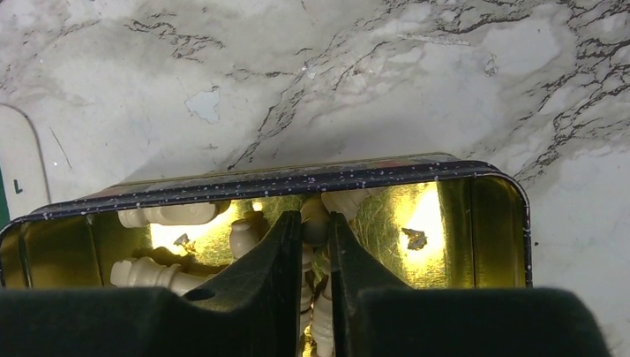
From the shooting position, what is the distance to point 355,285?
78 mm

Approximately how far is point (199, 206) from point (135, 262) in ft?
0.131

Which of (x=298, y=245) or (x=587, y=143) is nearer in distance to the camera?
(x=298, y=245)

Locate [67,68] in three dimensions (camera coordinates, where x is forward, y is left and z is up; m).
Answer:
(0.168, 0.108, 0.048)

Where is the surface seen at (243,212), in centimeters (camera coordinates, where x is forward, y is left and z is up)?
(17.2, 3.2, -1.5)

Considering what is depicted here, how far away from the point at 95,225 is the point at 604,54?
0.235m

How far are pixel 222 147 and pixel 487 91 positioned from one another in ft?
0.389

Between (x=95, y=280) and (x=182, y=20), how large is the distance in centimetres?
11.9

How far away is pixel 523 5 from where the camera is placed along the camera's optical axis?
0.157 m

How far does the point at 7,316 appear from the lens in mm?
34

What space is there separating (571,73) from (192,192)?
16.3 centimetres

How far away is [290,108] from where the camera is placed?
0.167 m

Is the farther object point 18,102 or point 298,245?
point 18,102

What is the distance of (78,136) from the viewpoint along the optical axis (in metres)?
0.173

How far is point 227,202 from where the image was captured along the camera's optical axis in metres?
0.167

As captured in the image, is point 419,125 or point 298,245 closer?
point 298,245

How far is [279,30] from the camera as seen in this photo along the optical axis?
16.2cm

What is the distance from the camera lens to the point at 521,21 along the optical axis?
0.158 meters

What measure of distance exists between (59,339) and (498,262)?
14.2 centimetres

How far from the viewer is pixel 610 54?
158 mm

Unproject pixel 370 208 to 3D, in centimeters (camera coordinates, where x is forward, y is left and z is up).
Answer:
(16.9, -2.4, -1.3)
